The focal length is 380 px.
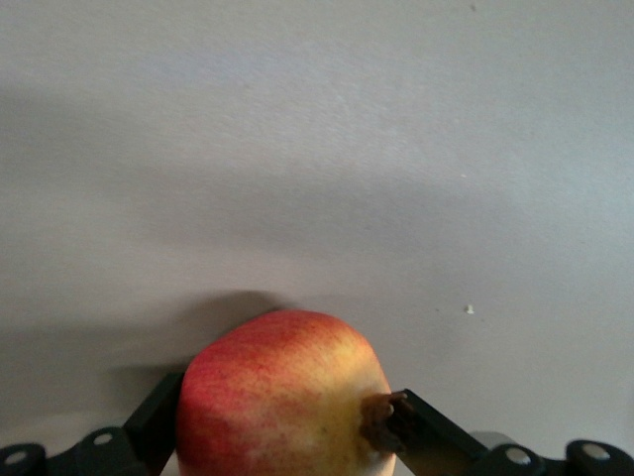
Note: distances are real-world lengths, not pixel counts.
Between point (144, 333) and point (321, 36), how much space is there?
0.131 m

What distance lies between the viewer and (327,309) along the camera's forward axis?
178mm

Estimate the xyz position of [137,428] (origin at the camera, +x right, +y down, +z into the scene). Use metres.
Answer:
(-0.054, 0.056, 0.112)

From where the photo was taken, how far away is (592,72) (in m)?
0.201

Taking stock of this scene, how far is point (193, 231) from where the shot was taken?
0.472ft

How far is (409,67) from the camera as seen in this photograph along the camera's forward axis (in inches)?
6.28

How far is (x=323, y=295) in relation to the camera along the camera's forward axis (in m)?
0.174

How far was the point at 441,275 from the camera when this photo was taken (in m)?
0.199

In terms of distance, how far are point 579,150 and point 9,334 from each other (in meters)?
0.277

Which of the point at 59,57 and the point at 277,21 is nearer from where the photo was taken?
the point at 59,57

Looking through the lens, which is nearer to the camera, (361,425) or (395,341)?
(361,425)

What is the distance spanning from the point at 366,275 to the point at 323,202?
4.2 centimetres

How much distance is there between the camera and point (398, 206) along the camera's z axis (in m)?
0.177

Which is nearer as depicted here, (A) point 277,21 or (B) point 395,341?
(A) point 277,21

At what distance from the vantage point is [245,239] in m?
0.152

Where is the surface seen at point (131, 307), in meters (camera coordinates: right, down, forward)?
(-0.070, 0.025, 0.142)

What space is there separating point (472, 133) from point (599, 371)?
0.769 feet

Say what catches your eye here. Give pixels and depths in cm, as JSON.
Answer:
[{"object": "pomegranate", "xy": [284, 396], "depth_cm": 11.7}]
